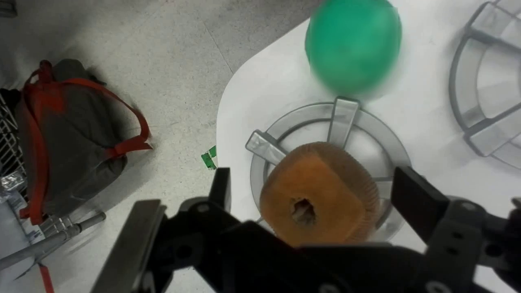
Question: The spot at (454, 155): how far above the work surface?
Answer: 0.0 cm.

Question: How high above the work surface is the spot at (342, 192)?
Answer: 7.4 cm.

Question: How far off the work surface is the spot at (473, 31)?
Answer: 2.3 cm.

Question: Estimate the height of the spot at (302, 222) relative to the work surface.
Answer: 7.5 cm.

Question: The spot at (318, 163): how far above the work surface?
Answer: 7.1 cm.

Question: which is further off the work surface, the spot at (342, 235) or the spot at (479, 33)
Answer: The spot at (342, 235).

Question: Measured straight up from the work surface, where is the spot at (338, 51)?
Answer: 5.9 cm.

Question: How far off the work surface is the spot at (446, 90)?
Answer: 0.0 cm.

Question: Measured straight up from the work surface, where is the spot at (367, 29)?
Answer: 5.9 cm.

